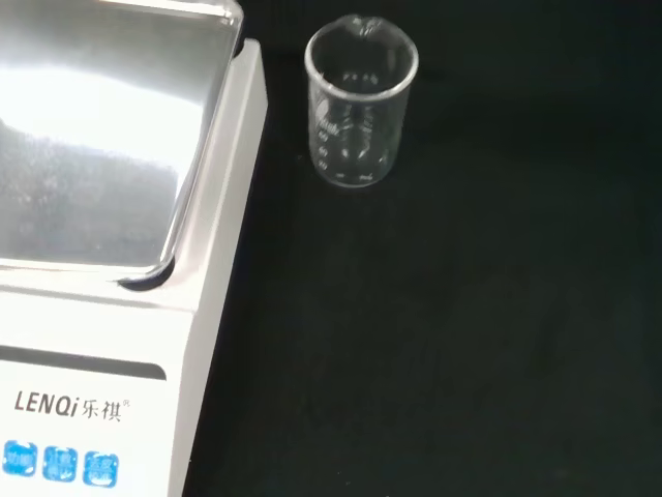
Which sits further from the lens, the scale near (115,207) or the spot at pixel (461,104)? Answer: The more distant is the spot at pixel (461,104).
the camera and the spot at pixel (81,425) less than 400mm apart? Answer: Yes
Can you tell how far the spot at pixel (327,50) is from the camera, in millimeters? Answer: Its depth is about 317mm.
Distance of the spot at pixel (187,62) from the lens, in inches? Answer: Looks like 11.6in.
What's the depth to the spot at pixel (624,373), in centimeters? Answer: Around 30.7cm.
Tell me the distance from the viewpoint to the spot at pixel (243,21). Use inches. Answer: Its depth is about 12.1in.
